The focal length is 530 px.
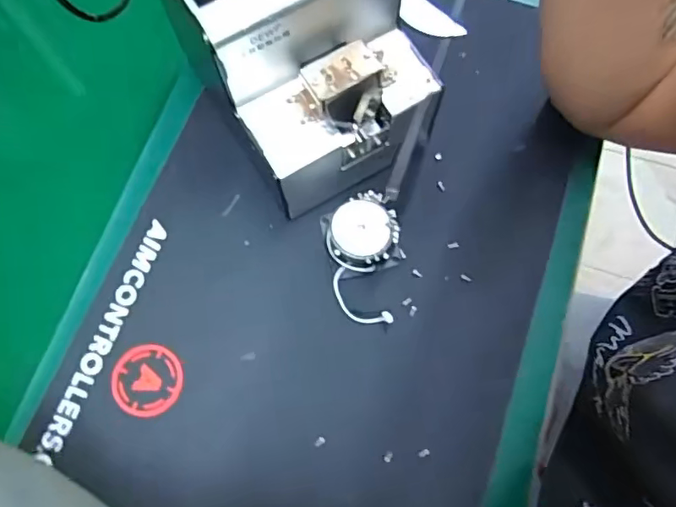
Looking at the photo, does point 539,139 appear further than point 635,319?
Yes

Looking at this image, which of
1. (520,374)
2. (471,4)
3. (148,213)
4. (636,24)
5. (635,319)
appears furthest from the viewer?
(471,4)

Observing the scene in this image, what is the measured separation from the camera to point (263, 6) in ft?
0.938

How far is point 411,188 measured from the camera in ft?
1.334

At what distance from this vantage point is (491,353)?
1.213ft

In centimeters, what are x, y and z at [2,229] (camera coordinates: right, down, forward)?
(-33.6, -2.4, 52.8)

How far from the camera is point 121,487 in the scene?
0.341 metres

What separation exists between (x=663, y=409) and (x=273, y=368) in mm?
233

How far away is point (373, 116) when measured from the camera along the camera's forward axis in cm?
33.8

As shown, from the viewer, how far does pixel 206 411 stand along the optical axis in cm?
36.1

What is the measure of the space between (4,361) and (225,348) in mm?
260

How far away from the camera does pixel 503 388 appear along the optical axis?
362 millimetres

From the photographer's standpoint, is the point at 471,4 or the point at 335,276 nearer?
the point at 335,276

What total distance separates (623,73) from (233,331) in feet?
0.984

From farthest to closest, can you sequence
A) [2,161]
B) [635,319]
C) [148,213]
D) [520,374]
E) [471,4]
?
[2,161]
[471,4]
[148,213]
[520,374]
[635,319]

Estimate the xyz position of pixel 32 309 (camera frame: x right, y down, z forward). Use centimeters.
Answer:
(-30.5, 5.6, 52.7)

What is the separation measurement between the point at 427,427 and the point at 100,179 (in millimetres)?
443

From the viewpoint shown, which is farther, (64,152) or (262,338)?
(64,152)

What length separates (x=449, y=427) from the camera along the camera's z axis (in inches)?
14.05

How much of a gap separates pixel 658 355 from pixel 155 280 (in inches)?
12.72

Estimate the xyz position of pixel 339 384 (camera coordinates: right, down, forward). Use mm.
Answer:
(1, 91, 366)

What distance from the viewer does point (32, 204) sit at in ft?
1.795

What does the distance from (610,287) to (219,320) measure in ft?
3.397
